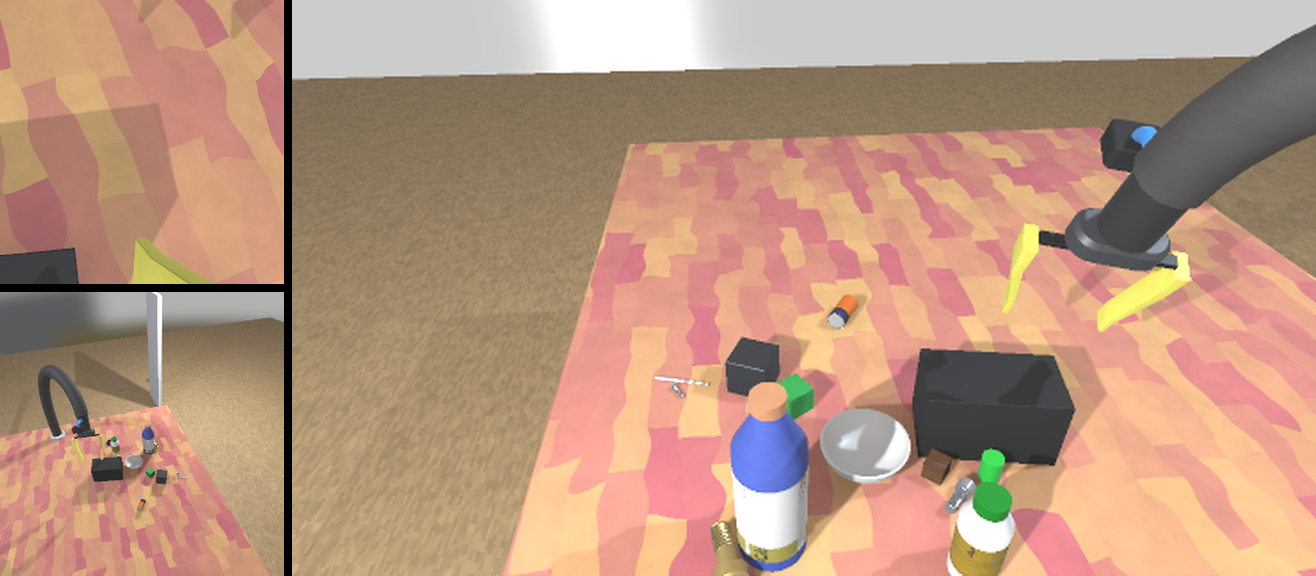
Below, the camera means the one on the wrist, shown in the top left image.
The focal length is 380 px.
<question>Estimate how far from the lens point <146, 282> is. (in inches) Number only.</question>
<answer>5.9</answer>
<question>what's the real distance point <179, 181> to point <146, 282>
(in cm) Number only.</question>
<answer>19.2</answer>
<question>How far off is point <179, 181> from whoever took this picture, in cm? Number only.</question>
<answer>33.8</answer>
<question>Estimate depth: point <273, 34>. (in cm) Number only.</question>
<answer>41.1</answer>
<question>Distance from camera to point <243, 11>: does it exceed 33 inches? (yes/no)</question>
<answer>no</answer>
